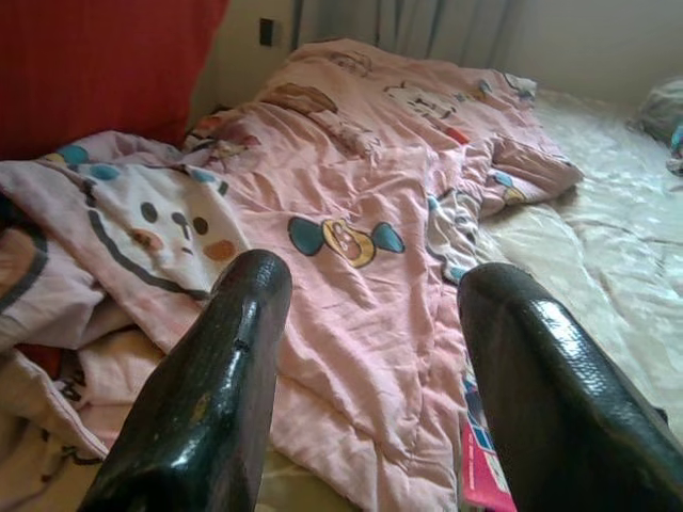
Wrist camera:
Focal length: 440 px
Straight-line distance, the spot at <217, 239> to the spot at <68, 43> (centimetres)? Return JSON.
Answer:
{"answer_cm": 23.8}
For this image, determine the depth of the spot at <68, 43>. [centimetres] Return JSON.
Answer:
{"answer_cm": 42.1}
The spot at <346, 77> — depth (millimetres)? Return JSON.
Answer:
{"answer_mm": 1034}
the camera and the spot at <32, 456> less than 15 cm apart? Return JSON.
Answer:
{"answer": false}
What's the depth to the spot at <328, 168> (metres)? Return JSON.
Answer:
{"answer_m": 0.616}
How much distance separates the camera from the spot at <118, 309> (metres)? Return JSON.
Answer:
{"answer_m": 0.355}
